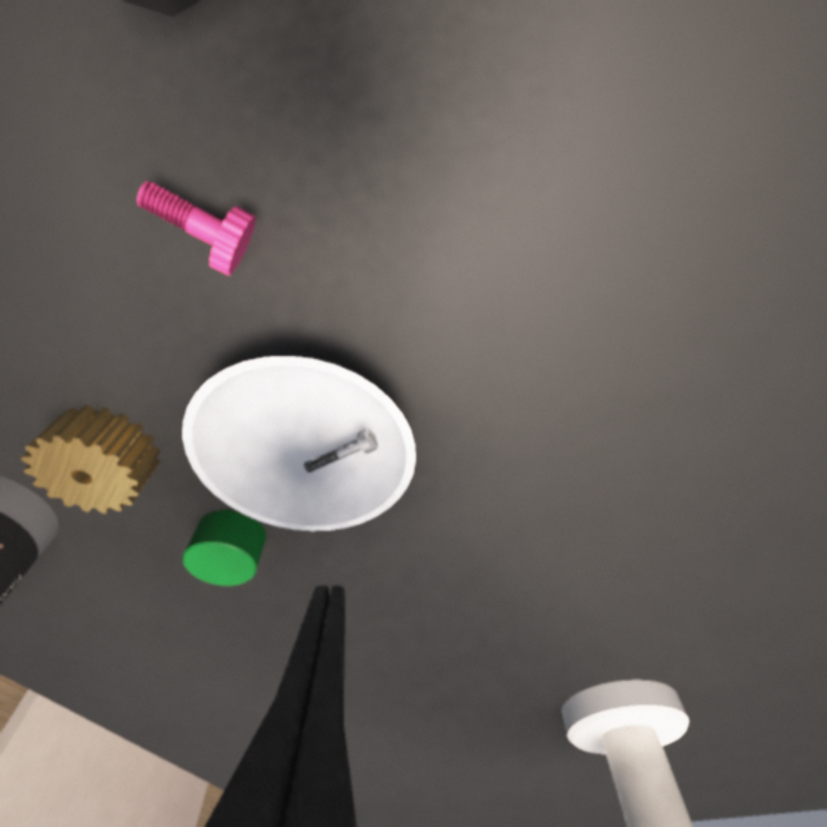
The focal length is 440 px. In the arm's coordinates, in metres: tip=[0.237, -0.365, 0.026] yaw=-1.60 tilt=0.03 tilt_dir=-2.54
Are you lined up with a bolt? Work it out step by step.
Bolt: pixel (361, 443)
Going straight down, the gripper lands at: (353, 442)
Offset right in the picture ≈ 0.004 m
Offset up in the picture ≈ 0.008 m
Picture right, in the arm's axes = (cos(yaw), sin(yaw)) = (cos(-1.60), sin(-1.60)) = (-0.029, -1.000)
Picture up, in the arm's axes = (-sin(yaw), cos(yaw)) = (1.000, -0.029)
Move = offset right × picture right + offset up × picture up = 0.004 × (-0.029, -1.000) + 0.008 × (1.000, -0.029) = (0.008, -0.004) m
New position = tip + move = (0.237, -0.365) + (0.008, -0.004) = (0.245, -0.369) m
Distance to move = √(0.008² + (-0.004)²) = 0.009 m
Lined up (within 0.02 m)? 0.009 < 0.02, so yes
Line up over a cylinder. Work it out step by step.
Cylinder: pixel (225, 548)
Going straight down, the gripper lands at: (353, 442)
Offset right in the picture ≈ -0.059 m
Offset up in the picture ≈ -0.051 m
Picture right, in the arm's axes = (cos(yaw), sin(yaw)) = (cos(-1.60), sin(-1.60)) = (-0.029, -1.000)
Picture up, in the arm's axes = (-sin(yaw), cos(yaw)) = (1.000, -0.029)
Move = offset right × picture right + offset up × picture up = -0.059 × (-0.029, -1.000) + (-0.051) × (1.000, -0.029) = (-0.049, 0.060) m
New position = tip + move = (0.237, -0.365) + (-0.049, 0.060) = (0.188, -0.305) m
Distance to move = √((-0.049)² + 0.060²) = 0.077 m
Lined up before the move (within 0.02 m)? 0.077 ≥ 0.02, so no
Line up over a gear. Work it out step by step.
Gear: pixel (95, 452)
Going straight down, the gripper lands at: (353, 442)
Offset right in the picture ≈ -0.095 m
Offset up in the picture ≈ 0.005 m, after correcting for the viewing angle (in raw pixels, the point is below the landing spot)
Picture right, in the arm's axes = (cos(yaw), sin(yaw)) = (cos(-1.60), sin(-1.60)) = (-0.029, -1.000)
Picture up, in the arm's axes = (-sin(yaw), cos(yaw)) = (1.000, -0.029)
Move = offset right × picture right + offset up × picture up = -0.095 × (-0.029, -1.000) + 0.005 × (1.000, -0.029) = (0.008, 0.095) m
New position = tip + move = (0.237, -0.365) + (0.008, 0.095) = (0.245, -0.270) m
Distance to move = √(0.008² + 0.095²) = 0.095 m
Lined up before the move (within 0.02 m)? 0.095 ≥ 0.02, so no
